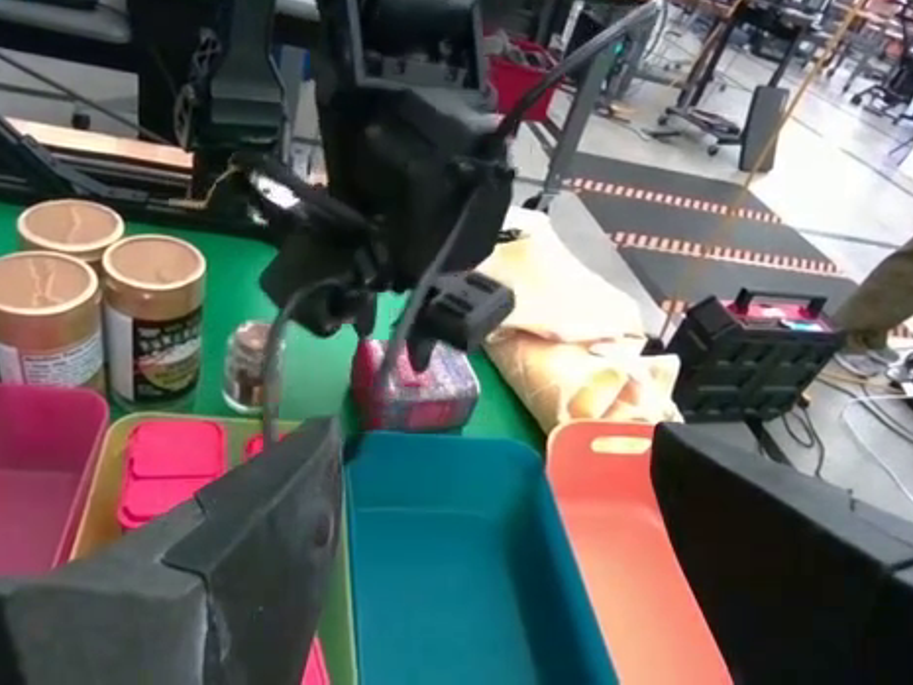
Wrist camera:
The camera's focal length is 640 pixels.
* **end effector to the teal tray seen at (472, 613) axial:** 20.6 cm
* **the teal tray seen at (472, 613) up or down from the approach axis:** down
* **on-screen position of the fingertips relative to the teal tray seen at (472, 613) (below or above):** above
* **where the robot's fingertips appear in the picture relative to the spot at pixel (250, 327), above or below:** below
